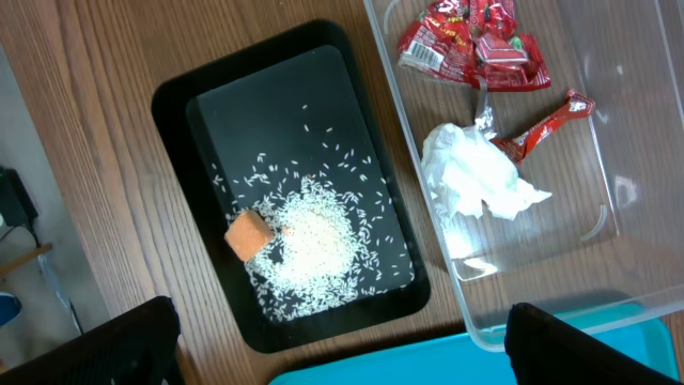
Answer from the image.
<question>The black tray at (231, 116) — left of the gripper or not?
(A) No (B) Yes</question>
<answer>B</answer>
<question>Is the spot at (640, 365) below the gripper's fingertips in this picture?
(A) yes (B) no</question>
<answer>A</answer>
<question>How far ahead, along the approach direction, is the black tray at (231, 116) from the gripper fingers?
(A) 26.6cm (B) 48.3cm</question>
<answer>A</answer>
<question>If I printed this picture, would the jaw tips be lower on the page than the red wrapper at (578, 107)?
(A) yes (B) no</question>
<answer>A</answer>
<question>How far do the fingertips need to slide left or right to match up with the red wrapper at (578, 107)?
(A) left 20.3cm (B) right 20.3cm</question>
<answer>B</answer>
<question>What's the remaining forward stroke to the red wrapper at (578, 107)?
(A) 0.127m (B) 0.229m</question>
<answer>B</answer>
